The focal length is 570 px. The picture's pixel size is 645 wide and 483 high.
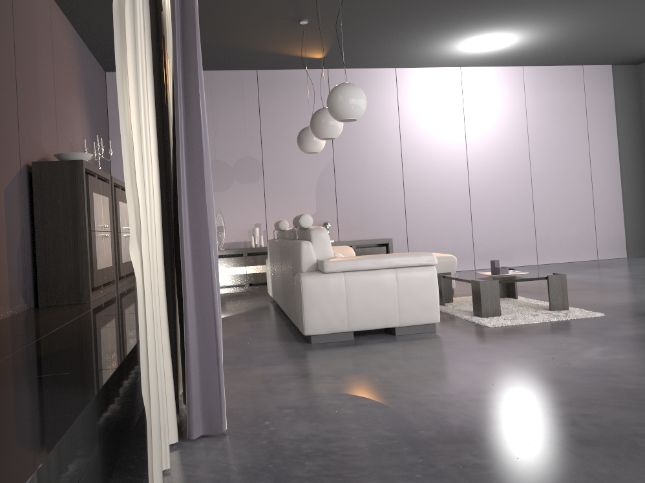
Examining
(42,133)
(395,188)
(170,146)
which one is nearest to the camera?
(170,146)

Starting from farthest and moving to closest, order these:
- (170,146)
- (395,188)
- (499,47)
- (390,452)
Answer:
1. (395,188)
2. (499,47)
3. (170,146)
4. (390,452)

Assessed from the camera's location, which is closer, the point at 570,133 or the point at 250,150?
the point at 250,150

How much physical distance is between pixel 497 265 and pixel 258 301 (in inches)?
106

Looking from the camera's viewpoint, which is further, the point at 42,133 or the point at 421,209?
the point at 421,209

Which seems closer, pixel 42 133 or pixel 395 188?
pixel 42 133

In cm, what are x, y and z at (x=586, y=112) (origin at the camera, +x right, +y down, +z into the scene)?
(405, -199, 870)

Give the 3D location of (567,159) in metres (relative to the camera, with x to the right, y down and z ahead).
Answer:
(3.72, -1.25, 8.64)

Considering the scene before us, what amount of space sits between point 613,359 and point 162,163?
7.69 ft

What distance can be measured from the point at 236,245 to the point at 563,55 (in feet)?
17.6

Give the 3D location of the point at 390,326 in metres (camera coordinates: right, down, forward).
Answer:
(0.44, 0.56, 3.80)

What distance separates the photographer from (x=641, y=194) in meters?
8.89

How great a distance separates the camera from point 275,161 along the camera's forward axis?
25.8 feet

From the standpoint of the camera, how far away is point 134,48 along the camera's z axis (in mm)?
1703

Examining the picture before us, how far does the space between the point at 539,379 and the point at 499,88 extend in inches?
265

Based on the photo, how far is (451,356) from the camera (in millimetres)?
3146

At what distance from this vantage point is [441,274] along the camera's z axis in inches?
200

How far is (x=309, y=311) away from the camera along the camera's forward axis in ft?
12.1

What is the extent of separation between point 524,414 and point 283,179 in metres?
6.07

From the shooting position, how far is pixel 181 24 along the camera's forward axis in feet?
6.79

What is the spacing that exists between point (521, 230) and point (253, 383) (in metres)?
6.61

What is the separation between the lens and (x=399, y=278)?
3.80 metres

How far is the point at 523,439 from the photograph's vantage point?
193 centimetres
